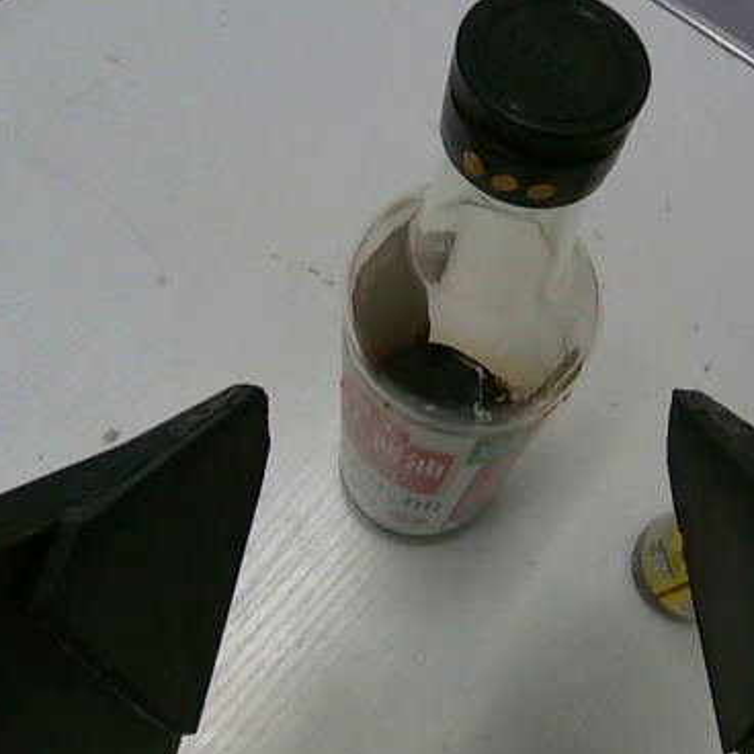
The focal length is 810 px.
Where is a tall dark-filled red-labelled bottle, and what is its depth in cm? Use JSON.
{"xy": [474, 289], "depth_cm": 17.0}
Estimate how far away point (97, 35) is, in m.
0.41
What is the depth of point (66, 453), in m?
0.32
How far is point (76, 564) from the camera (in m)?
0.08
